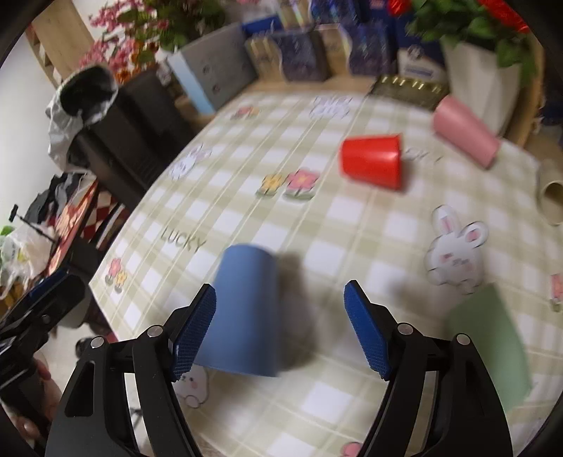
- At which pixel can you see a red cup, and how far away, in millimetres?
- (373, 165), 199 millimeters
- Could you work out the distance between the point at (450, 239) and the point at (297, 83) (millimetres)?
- 565 millimeters
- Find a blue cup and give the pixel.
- (246, 309)
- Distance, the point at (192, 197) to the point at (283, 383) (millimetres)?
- 288 millimeters
